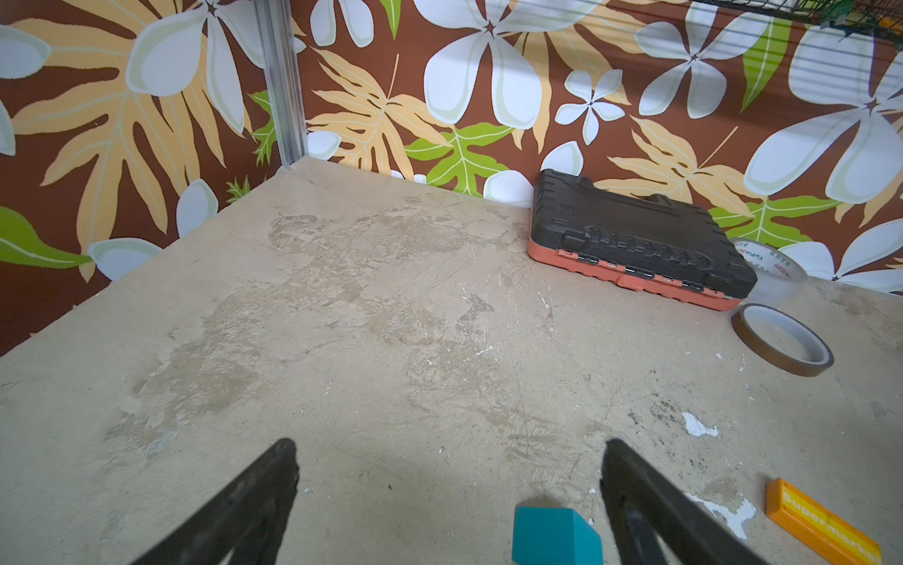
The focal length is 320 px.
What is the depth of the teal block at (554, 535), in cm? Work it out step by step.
Real size ≈ 5.5 cm
Opposite edges: (513, 535), (599, 535)
Size in pixels = 599 − 513 = 86 px
Distance from the camera = focal length × real size / size in pixels = 320 × 5.5 / 86 = 20.5 cm
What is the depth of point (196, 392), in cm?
24.4
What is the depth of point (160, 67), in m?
0.35
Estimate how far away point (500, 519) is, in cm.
21.1
